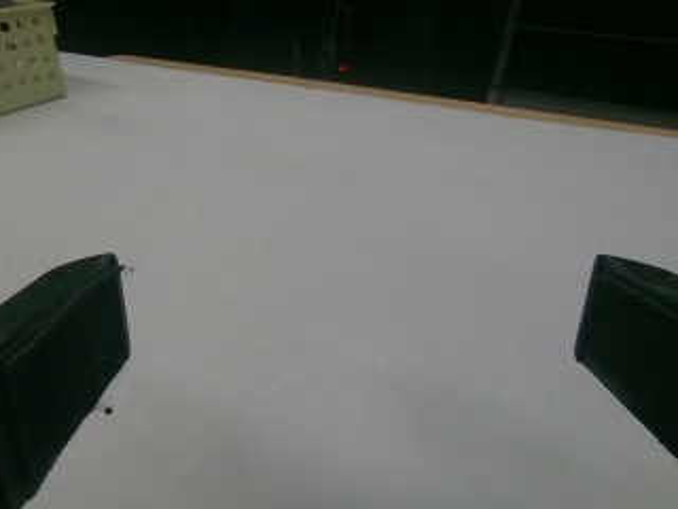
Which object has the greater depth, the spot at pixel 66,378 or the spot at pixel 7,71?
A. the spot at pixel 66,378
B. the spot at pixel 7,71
B
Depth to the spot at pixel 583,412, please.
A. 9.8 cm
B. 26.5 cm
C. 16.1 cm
C
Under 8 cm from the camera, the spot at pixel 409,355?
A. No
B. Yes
A
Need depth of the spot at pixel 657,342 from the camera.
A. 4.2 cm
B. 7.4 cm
B
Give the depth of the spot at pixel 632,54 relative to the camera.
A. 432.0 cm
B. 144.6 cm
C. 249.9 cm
B
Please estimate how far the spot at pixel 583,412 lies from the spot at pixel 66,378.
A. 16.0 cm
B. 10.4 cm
A
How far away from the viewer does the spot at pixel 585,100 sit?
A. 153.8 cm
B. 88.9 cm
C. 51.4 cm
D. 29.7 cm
A
